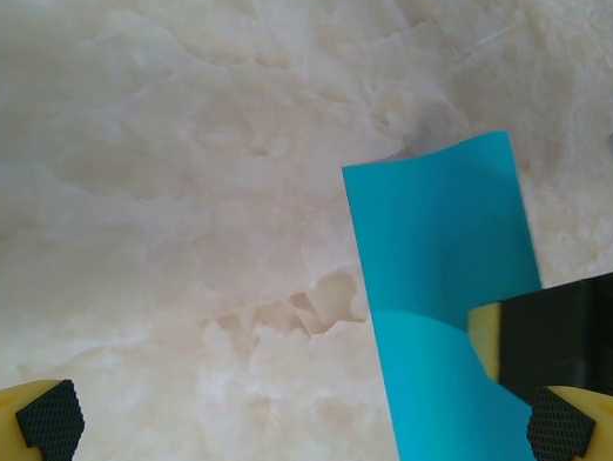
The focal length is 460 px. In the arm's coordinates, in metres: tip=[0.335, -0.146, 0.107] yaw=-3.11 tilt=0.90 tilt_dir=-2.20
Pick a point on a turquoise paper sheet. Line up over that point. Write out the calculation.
Turquoise paper sheet: pixel (443, 236)
Where the gripper would land: (147, 375)
Gap right in the image: about 0.160 m
Gap up in the image: about 0.071 m
Image right, in the arm's axes = (cos(yaw), sin(yaw)) = (cos(-3.11), sin(-3.11)) = (-1.000, -0.032)
Image up, in the arm's axes = (-sin(yaw), cos(yaw)) = (0.032, -1.000)
Move = gap right * image right + gap up * image up = 0.160 * (-1.000, -0.032) + 0.071 * (0.032, -1.000) = (-0.158, -0.076) m
Target = tip + move = (0.335, -0.146) + (-0.158, -0.076) = (0.177, -0.222) m
Distance to move = sqrt((-0.158)^2 + (-0.076)^2) = 0.175 m
Already lined up (within 0.02 m)? 0.175 >= 0.02, so no
